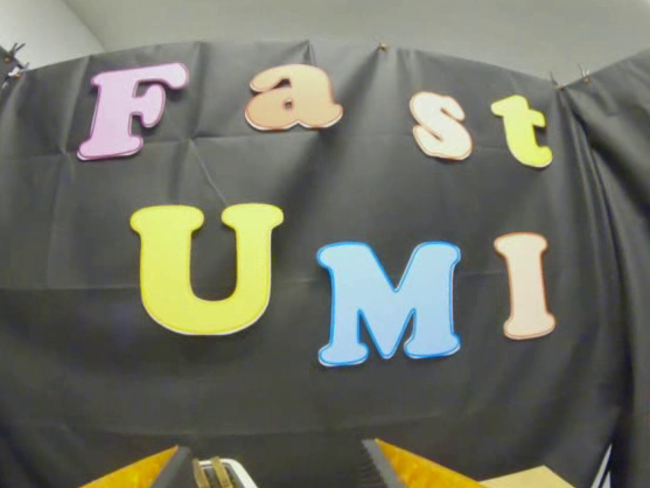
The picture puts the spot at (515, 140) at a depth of 102.1cm.
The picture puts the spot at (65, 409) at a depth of 67.7cm.
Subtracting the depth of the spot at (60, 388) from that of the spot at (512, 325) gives 20.6cm.
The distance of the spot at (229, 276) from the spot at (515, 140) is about 95.8cm.
